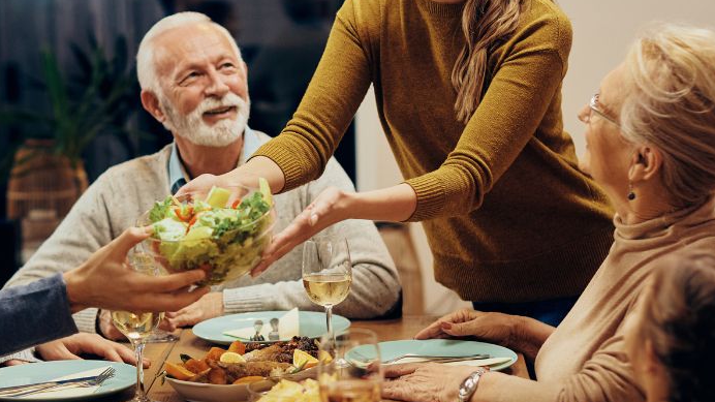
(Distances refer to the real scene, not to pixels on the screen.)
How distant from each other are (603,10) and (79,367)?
10.8ft

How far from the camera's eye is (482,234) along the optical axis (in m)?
2.50

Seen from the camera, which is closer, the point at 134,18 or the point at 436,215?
the point at 436,215

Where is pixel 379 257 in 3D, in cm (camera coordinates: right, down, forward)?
(5, 13, 272)

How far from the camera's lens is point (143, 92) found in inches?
117

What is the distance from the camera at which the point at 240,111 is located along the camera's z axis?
284 cm

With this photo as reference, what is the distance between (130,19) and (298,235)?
11.0ft

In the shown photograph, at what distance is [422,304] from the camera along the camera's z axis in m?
4.80

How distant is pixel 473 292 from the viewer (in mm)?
2574

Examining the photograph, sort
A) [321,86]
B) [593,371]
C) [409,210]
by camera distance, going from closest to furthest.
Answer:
[593,371]
[409,210]
[321,86]

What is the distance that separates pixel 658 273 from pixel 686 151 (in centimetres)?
37

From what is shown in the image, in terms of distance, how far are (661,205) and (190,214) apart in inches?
27.7

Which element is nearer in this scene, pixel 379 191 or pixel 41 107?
pixel 379 191

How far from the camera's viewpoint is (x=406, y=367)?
207 centimetres

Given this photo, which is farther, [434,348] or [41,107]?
[41,107]

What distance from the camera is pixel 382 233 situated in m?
4.64

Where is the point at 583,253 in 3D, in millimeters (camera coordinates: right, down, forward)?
(465, 109, 2528)

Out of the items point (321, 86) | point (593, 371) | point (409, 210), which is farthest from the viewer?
point (321, 86)

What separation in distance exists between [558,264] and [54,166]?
2.85 metres

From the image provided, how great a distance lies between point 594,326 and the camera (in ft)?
6.08

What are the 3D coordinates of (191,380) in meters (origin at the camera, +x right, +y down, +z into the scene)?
(-0.27, 0.29, 1.92)

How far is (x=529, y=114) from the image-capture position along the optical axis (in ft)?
7.38

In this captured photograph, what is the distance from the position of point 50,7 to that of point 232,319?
314 cm
